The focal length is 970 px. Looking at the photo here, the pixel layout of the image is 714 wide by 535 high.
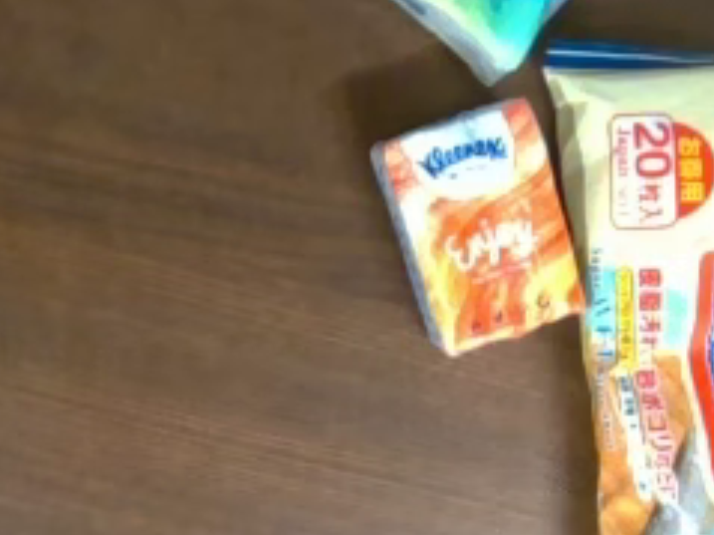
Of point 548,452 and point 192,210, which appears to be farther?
point 548,452

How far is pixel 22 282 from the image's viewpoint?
0.325 m

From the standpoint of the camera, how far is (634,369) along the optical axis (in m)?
0.334

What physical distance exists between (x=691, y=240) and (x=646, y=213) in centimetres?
1.9

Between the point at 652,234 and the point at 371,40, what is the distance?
0.116 m

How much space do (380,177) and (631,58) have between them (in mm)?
95

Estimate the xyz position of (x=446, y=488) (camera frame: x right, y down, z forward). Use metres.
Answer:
(0.032, 0.080, 0.351)

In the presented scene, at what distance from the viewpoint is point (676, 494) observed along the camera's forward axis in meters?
0.328

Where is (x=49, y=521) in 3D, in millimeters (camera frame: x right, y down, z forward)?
(-107, 88, 328)

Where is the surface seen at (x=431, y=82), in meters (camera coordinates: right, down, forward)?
(0.026, -0.065, 0.346)

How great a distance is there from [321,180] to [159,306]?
71 millimetres

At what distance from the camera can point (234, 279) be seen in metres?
0.336

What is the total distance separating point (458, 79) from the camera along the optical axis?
0.347 meters

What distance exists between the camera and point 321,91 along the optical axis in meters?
0.339

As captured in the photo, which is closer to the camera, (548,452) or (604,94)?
(604,94)

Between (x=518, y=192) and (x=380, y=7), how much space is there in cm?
8.3

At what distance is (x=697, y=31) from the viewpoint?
36.1cm

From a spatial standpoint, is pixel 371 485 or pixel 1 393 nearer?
pixel 1 393

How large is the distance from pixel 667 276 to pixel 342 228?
112mm

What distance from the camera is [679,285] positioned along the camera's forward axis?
1.093 feet

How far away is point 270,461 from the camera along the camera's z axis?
1.116 feet
